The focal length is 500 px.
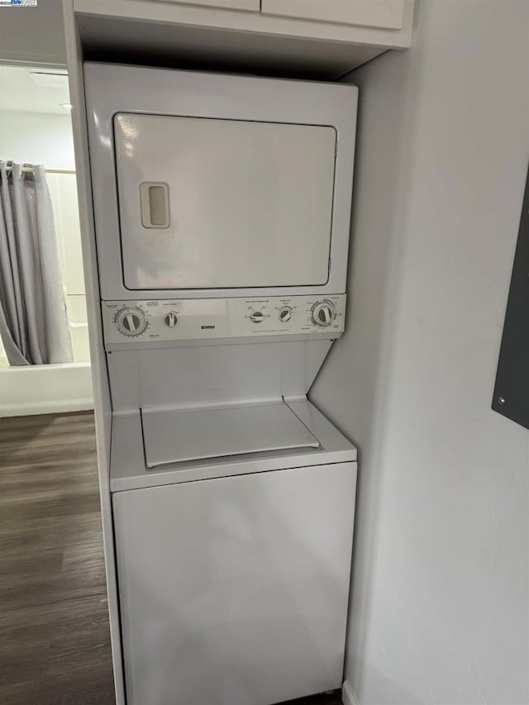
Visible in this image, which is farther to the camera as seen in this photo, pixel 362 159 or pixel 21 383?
pixel 21 383

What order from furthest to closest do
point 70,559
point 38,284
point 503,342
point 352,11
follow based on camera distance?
point 38,284, point 70,559, point 352,11, point 503,342

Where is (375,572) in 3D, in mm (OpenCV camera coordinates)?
(322, 636, 1434)

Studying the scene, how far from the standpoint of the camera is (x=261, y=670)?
1.54m

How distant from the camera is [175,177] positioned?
1304 millimetres

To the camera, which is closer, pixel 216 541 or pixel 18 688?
pixel 216 541

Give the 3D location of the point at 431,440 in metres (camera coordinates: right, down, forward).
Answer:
(0.38, 0.20, 1.13)

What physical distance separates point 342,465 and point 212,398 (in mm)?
506

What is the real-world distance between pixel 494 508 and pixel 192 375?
991 millimetres

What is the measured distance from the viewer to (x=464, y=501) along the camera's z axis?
40.1 inches

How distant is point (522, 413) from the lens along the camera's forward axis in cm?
85

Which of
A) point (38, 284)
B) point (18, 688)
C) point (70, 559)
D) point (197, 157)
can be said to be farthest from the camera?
point (38, 284)

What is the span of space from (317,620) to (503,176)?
4.46 feet

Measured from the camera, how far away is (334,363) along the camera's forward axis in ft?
5.42

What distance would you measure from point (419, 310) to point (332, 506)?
2.13 ft

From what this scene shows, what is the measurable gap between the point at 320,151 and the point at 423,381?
0.71 meters

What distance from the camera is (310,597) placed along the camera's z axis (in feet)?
4.98

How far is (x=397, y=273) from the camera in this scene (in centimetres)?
125

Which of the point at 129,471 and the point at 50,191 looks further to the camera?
the point at 50,191

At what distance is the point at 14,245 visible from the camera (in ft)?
11.6

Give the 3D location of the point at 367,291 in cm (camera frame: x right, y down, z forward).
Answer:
(29, -18, 142)

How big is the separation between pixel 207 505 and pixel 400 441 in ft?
1.76

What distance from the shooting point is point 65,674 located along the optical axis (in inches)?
68.6
